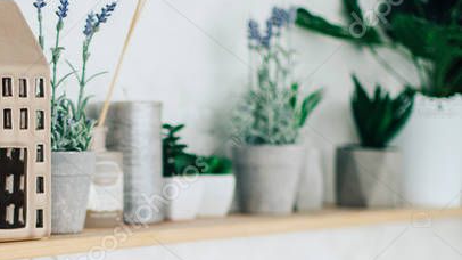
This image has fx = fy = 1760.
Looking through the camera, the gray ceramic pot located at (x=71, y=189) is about 1.5m away.
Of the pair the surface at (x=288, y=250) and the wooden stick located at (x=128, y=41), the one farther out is the surface at (x=288, y=250).
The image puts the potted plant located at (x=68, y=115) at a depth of 1.5m.
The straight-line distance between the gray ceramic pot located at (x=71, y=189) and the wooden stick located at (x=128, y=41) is 0.2m.
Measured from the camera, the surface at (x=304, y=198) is 1.8m away.
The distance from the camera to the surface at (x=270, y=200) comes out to 1.8m.
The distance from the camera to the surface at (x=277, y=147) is 1.7m.
